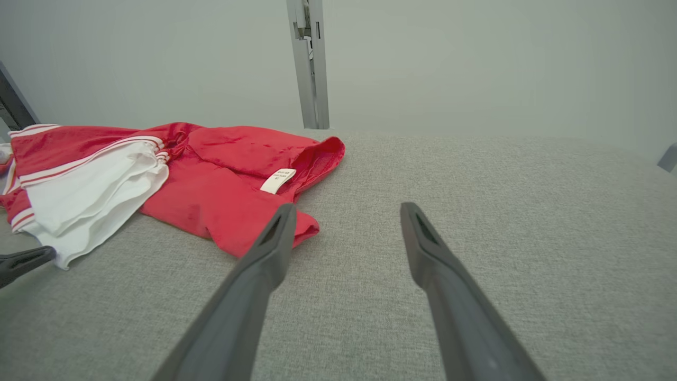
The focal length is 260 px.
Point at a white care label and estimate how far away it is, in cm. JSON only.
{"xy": [285, 173], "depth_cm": 24.9}
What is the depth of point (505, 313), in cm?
16.8
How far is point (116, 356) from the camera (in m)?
0.158
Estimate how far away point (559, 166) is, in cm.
31.0
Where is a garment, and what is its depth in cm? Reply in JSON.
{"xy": [222, 160], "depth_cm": 30.3}
